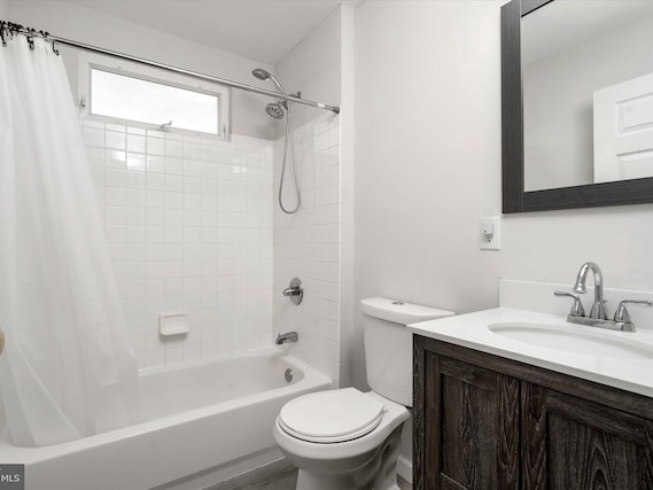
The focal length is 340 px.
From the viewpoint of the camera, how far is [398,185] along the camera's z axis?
1.71 m

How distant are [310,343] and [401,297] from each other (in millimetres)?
731

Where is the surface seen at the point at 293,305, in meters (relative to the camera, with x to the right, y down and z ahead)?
(-0.23, 0.41, 2.29)

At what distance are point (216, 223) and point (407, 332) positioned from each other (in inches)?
58.4

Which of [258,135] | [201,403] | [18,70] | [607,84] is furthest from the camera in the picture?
[258,135]

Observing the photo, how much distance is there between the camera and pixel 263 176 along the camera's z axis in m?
2.50

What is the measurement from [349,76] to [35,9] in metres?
1.72

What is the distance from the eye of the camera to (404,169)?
5.49 feet

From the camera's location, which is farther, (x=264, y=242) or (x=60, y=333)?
(x=264, y=242)

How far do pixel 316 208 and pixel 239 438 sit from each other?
4.23ft

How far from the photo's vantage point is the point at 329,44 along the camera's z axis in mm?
2016

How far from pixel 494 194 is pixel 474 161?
6.4 inches

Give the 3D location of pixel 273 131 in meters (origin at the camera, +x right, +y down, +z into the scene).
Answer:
(-0.40, -0.86, 2.56)

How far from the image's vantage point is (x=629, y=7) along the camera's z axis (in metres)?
1.03

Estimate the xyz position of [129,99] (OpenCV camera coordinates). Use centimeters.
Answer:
(-122, -90, 205)

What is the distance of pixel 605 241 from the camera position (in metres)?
1.05

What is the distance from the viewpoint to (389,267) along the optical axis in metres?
1.75

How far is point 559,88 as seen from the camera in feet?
3.79

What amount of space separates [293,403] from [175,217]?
4.56 ft

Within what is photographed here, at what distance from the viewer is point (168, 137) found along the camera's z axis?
2.11 m

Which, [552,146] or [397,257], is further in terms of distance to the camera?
[397,257]

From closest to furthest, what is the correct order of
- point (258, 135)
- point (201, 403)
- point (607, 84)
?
point (607, 84) → point (201, 403) → point (258, 135)
